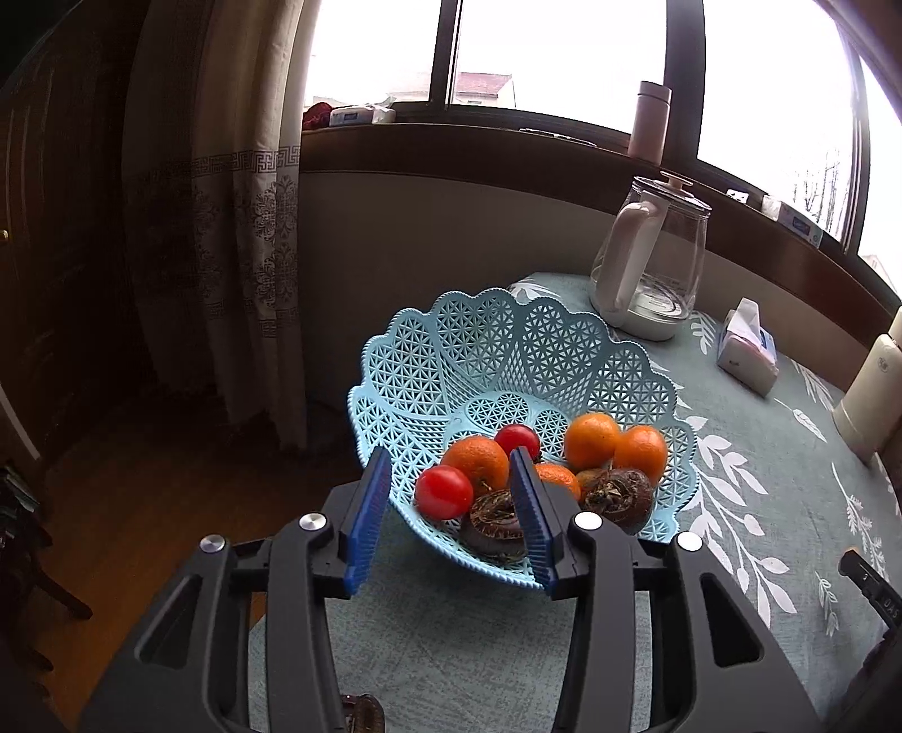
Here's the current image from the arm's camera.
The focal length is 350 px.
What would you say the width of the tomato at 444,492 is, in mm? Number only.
28
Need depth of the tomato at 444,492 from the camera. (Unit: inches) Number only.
6.1
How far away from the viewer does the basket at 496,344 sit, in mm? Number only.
275
